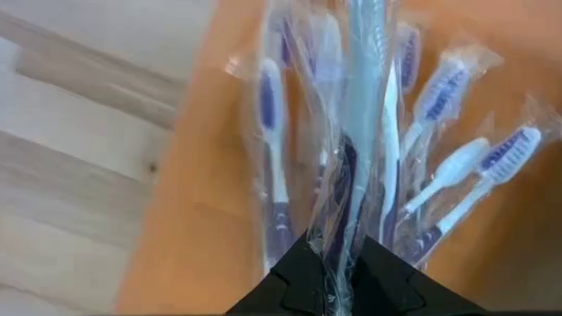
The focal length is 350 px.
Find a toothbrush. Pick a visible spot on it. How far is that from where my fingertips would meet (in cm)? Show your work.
Where the fingertips would meet: pixel (341, 245), depth ≈ 10.9 cm
Toothbrush: pixel (458, 166), depth ≈ 17.0 cm
Ahead = object depth − fingertip depth = 17.0 − 10.9 = 6.1 cm
Right of the fingertips ≈ 6.4 cm
Down from the fingertips ≈ -2.8 cm
Total distance = √(ahead² + right² + down²) = √(6.1² + 6.4² + (-2.8)²) = 9.3 cm
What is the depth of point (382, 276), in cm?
7.2
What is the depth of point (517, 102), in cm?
18.6
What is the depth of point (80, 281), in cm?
20.1
